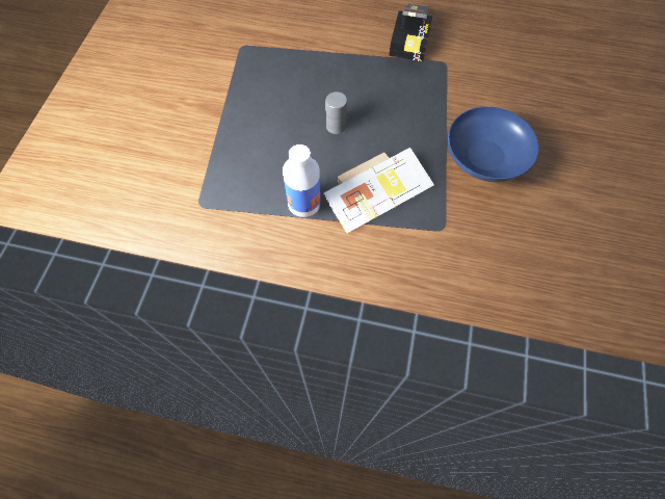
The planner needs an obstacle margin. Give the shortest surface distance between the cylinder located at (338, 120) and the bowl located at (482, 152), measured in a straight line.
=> About 180 mm
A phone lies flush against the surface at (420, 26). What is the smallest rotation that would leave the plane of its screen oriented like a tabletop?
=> About 0 degrees
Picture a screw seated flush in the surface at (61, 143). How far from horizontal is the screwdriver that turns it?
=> About 90 degrees
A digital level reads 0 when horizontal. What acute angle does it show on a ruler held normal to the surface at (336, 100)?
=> About 90 degrees
